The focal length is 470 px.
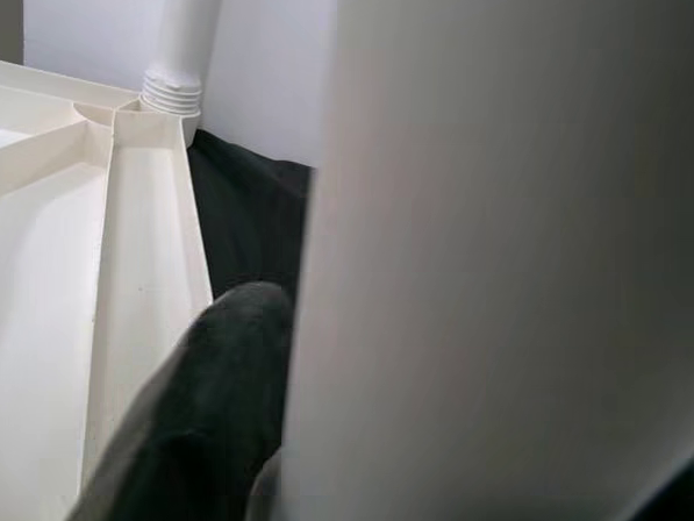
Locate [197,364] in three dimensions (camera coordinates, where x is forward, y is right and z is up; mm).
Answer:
(65, -21, -14)

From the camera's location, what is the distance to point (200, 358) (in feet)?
0.214

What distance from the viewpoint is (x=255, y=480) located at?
6.5 cm

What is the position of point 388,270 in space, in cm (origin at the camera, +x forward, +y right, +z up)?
(5.4, 0.5, -0.1)

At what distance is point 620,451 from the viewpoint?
0.064m

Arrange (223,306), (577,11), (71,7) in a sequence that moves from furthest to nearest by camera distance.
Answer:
(71,7)
(223,306)
(577,11)

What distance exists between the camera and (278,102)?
40.4 centimetres

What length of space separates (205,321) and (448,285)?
0.038 m

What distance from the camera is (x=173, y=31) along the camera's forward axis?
14.68 inches

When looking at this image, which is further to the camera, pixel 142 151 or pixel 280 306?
pixel 142 151

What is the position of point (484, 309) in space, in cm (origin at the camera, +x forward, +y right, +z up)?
(5.4, 1.6, -0.6)

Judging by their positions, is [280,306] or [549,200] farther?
[280,306]

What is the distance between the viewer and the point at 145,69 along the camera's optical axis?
0.378 meters

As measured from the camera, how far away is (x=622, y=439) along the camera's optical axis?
2.47 inches

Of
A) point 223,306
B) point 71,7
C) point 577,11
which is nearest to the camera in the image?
point 577,11

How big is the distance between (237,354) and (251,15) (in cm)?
38.0

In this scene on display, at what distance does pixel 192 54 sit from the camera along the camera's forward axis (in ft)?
1.255

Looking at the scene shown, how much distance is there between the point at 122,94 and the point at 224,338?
0.378 metres

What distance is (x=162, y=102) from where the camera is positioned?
39.4 centimetres

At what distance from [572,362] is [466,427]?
0.015 m

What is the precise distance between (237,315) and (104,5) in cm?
39.5

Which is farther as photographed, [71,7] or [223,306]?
[71,7]
